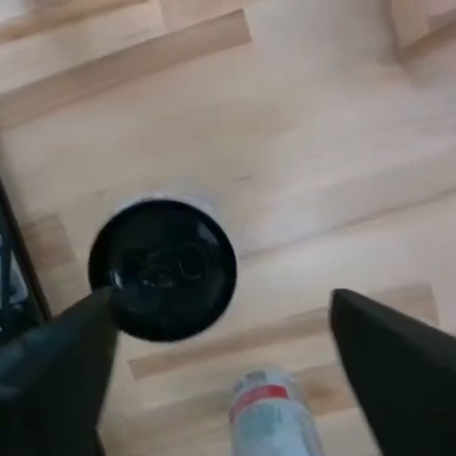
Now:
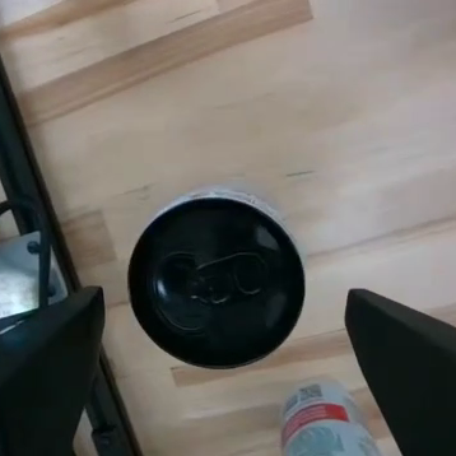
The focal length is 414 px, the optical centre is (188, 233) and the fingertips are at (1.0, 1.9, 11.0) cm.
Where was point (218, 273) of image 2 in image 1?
[165, 262]
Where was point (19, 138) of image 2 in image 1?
out of view
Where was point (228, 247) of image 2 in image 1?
[174, 240]
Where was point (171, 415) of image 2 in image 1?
[130, 407]
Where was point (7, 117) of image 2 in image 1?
out of view
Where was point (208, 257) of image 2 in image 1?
[157, 250]
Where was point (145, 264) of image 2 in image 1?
[104, 257]
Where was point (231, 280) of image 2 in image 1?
[176, 268]
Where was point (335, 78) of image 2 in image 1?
[272, 94]
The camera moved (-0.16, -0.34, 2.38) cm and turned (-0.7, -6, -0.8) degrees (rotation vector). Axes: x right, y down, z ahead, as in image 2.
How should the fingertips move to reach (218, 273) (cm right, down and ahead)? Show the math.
In image 1: (165, 262)
Lens distortion: small
With the camera's turn undone = (165, 262) rotated by (0.7, 6, 0.8) degrees = (208, 257)
Disparity in y = 257 − 273 = -16 px
Pixels from centre = 257 − 233 = 24 px
Depth = (focal length × move down − pixels from centre × move ahead) / disparity = (414 × (-0.34) − 24 × 2.38) / (-16) = (-140.76 − 57.12) / (-16) = -197.88 / (-16) = 12.4 cm
Right of the camera = (x − centre x) × depth / focal length = (218 − 188) × 12.4 / 414 = 0.9 cm
Down from the camera = (y − centre y) × depth / focal length = (273 − 233) × 12.4 / 414 = 1.2 cm
Offset = (right, down, depth) − fingertips = (0.9, 1.2, 12.4) − (1.0, 1.9, 11.0) = (-0.1, -0.7, 1.4) cm
Between the fingers? no
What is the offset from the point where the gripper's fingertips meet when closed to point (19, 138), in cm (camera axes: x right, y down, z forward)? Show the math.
In image 1: out of view, so can't triangulate
Depth by eye ≈ 27.6 cm
Right of the camera = (x − centre x) × depth / focal length = (19 − 188) × 27.6 / 414 = -11.3 cm
Down from the camera = (y − centre y) × depth / focal length = (138 − 233) × 27.6 / 414 = -6.3 cm
Offset = (right, down, depth) − fingertips = (-11.3, -6.3, 27.6) − (1.0, 1.9, 11.0) = (-12.3, -8.2, 16.6) cm
Between the fingers? no
